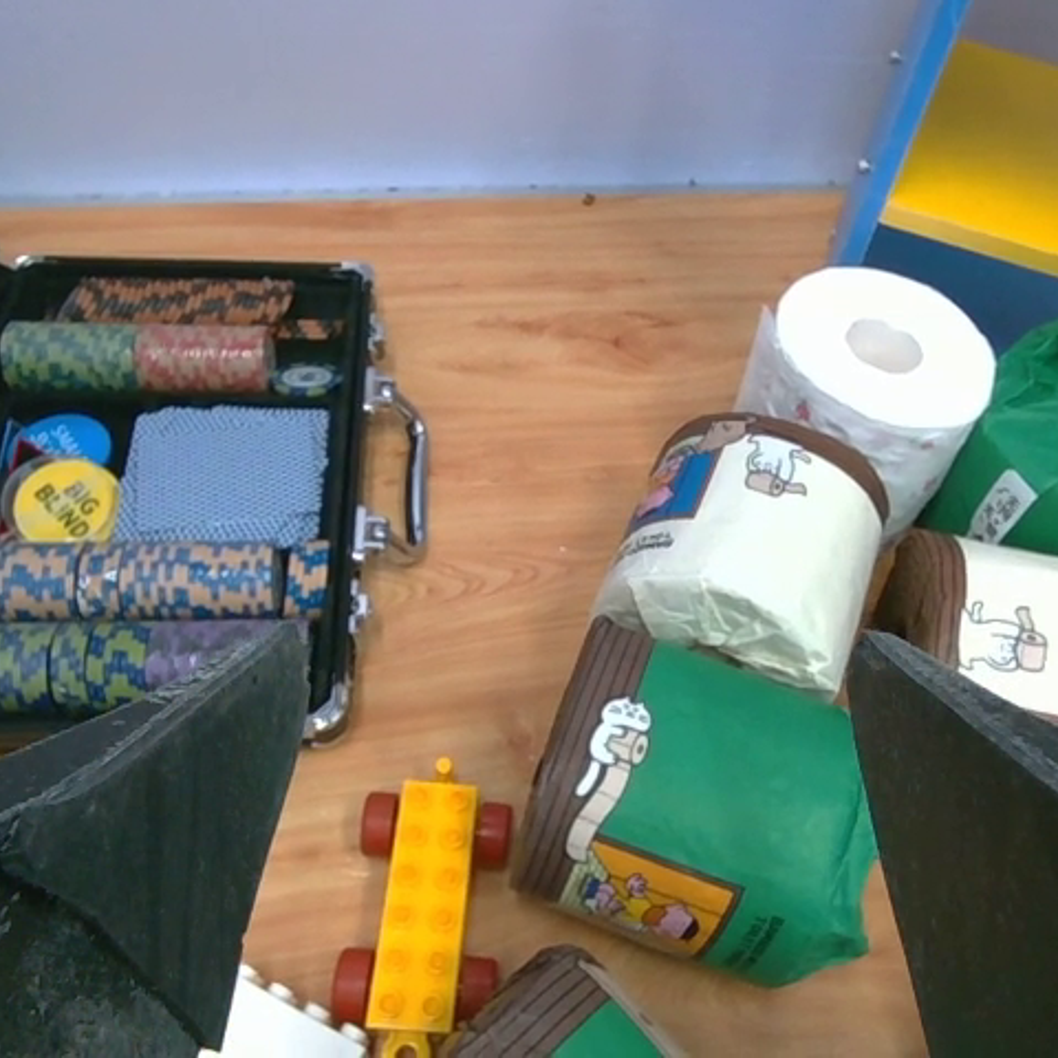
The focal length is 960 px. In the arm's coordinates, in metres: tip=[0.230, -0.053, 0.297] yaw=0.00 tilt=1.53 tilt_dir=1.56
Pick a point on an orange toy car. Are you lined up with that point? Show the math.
Orange toy car: at (424, 893)
Spot straight below the gripper: (526, 962)
Error right in the picture ≈ -0.040 m
Error up in the picture ≈ 0.038 m
Picture right, in the arm's axes = (cos(yaw), sin(yaw)) = (cos(0.00), sin(0.00)) = (1.000, 0.000)
Picture up, in the arm's axes = (-sin(yaw), cos(yaw)) = (0.000, 1.000)
Move = error right · picture right + error up · picture up = -0.040 · (1.000, 0.000) + 0.038 · (0.000, 1.000) = (-0.040, 0.038) m
Target = tip + move = (0.230, -0.053) + (-0.040, 0.038) = (0.190, -0.015) m
Distance to move = √((-0.040)² + 0.038²) = 0.055 m
Lined up (within 0.02 m)? 0.055 ≥ 0.02, so no
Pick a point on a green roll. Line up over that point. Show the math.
Green roll: at (715, 827)
Spot straight below the gripper: (526, 962)
Error right in the picture ≈ 0.064 m
Error up in the picture ≈ 0.043 m
Picture right, in the arm's axes = (cos(yaw), sin(yaw)) = (cos(0.00), sin(0.00)) = (1.000, 0.000)
Picture up, in the arm's axes = (-sin(yaw), cos(yaw)) = (0.000, 1.000)
Move = error right · picture right + error up · picture up = 0.064 · (1.000, 0.000) + 0.043 · (0.000, 1.000) = (0.064, 0.043) m
Target = tip + move = (0.230, -0.053) + (0.064, 0.043) = (0.294, -0.010) m
Distance to move = √(0.064² + 0.043²) = 0.077 m
Lined up before the move (within 0.02 m)? 0.077 ≥ 0.02, so no
